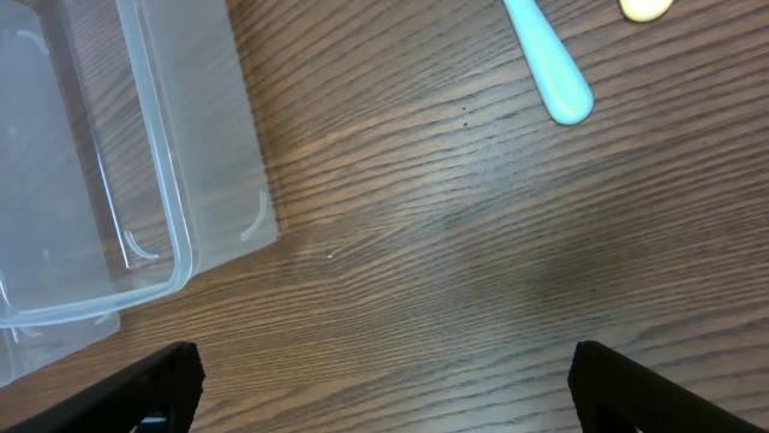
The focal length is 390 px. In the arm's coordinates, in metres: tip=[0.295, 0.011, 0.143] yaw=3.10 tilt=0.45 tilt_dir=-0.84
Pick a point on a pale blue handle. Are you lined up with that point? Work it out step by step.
Pale blue handle: at (561, 84)
Where the gripper would land: (461, 246)
Error right in the picture ≈ 0.051 m
Error up in the picture ≈ 0.091 m
Picture right, in the arm's axes = (cos(yaw), sin(yaw)) = (cos(3.10), sin(3.10)) = (-0.999, 0.042)
Picture up, in the arm's axes = (-sin(yaw), cos(yaw)) = (-0.042, -0.999)
Move = error right × picture right + error up × picture up = 0.051 × (-0.999, 0.042) + 0.091 × (-0.042, -0.999) = (-0.055, -0.089) m
Goal = tip + move = (0.295, 0.011) + (-0.055, -0.089) = (0.240, -0.078) m
Length of the move = √((-0.055)² + (-0.089)²) = 0.105 m
Lined up (within 0.02 m)? 0.105 ≥ 0.02, so no
